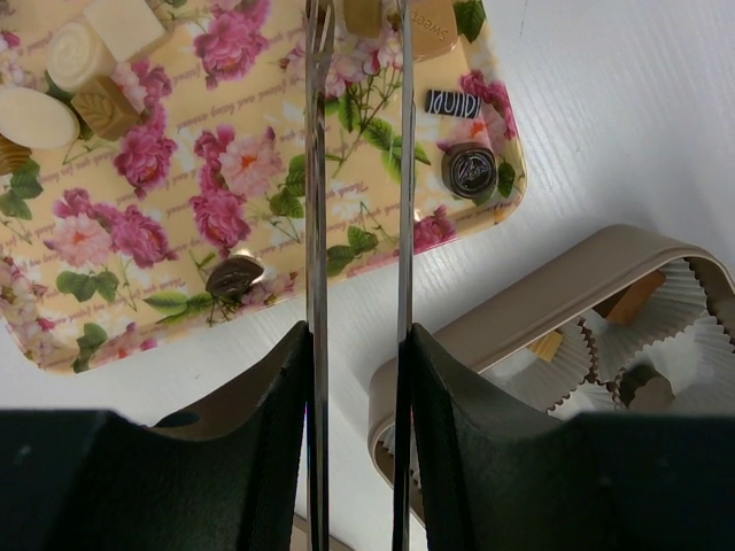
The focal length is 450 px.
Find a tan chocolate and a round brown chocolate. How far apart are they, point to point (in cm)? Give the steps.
Tan chocolate: at (100, 103), depth ~ 21.1 cm
Round brown chocolate: at (467, 165), depth ~ 22.0 cm
Difference across the image ~ 17.8 cm
Depth difference = 22.0 - 21.1 = 0.9 cm
Distance = sqrt(difference across the image**2 + depth difference**2) = sqrt(17.8**2 + 0.9**2) = 17.8 cm
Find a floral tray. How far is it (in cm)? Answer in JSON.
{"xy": [116, 230], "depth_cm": 24.6}
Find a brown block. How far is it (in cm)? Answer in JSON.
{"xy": [618, 309], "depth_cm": 23.3}
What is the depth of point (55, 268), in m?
0.255
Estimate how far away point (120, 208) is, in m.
0.243
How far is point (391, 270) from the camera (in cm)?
25.3
